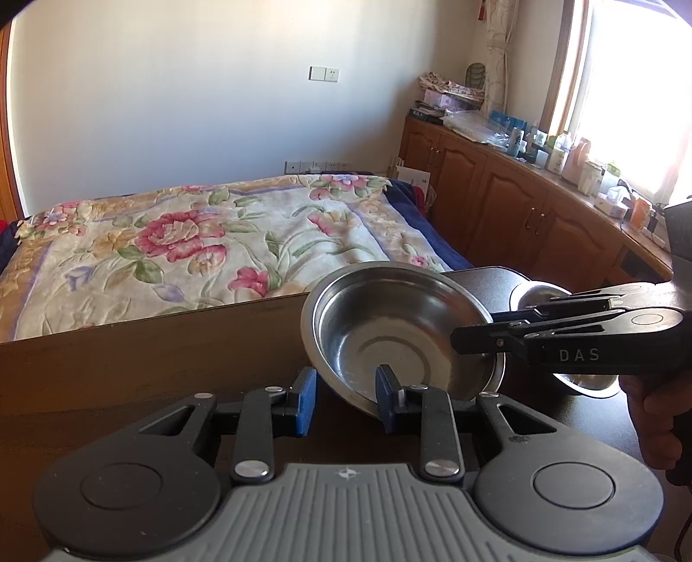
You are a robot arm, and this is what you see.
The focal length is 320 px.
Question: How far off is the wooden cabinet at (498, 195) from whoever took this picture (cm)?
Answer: 125.4

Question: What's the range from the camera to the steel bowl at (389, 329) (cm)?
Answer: 20.8

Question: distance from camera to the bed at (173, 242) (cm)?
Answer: 71.9

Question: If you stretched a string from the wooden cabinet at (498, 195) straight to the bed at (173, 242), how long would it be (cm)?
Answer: 126.0

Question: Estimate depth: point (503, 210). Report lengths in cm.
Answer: 124.2

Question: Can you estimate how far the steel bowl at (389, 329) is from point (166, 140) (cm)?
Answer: 170.1

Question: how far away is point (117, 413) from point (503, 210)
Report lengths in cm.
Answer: 143.4

